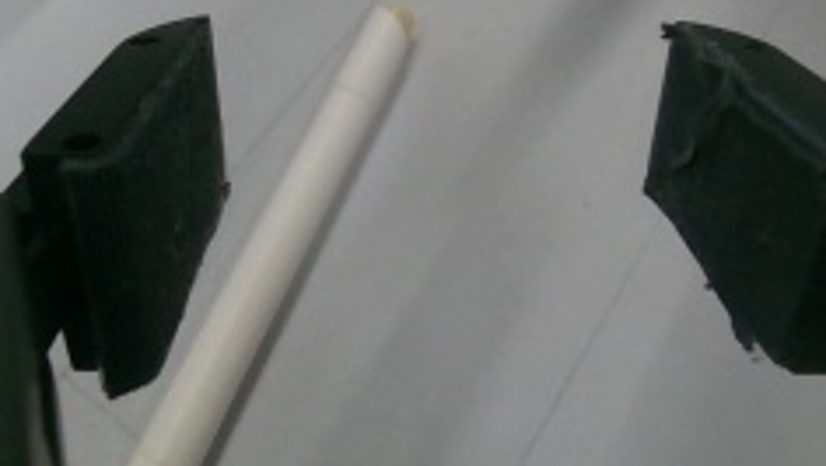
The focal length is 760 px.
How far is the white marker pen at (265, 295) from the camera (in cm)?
17.0
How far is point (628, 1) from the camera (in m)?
0.203
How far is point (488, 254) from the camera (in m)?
0.174
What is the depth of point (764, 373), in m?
0.158
